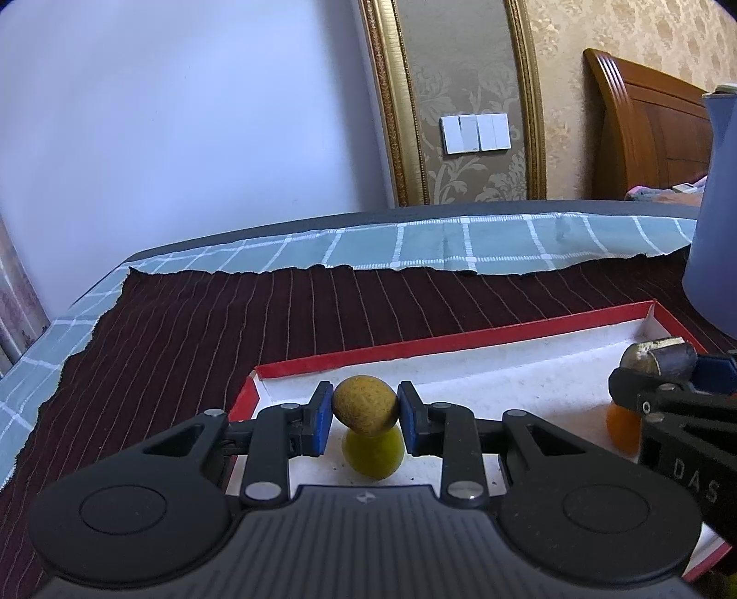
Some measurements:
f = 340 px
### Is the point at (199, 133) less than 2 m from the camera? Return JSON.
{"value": true}

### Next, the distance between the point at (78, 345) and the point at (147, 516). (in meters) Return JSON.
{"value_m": 0.492}

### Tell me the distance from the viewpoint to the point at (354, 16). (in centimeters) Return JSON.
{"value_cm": 59.0}

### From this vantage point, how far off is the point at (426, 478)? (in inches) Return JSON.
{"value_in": 6.7}

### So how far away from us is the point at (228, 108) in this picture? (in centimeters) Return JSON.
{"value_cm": 67.9}

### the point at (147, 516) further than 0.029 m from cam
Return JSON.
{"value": true}

